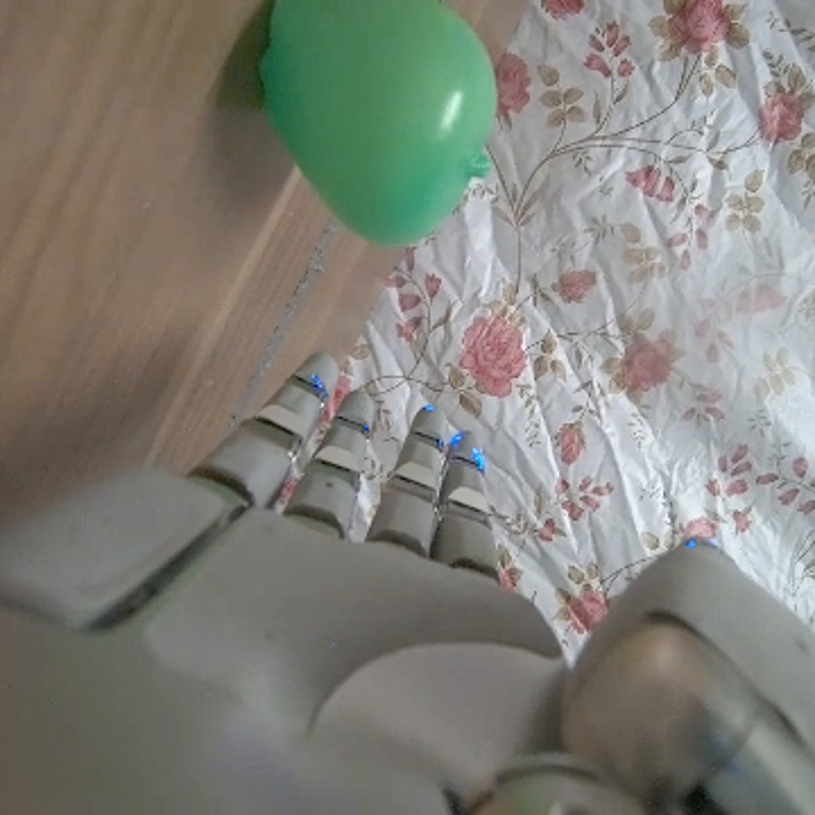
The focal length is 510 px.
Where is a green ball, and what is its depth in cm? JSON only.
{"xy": [379, 78], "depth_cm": 14.8}
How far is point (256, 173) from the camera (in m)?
0.195
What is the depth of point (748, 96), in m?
0.543
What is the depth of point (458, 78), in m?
0.154
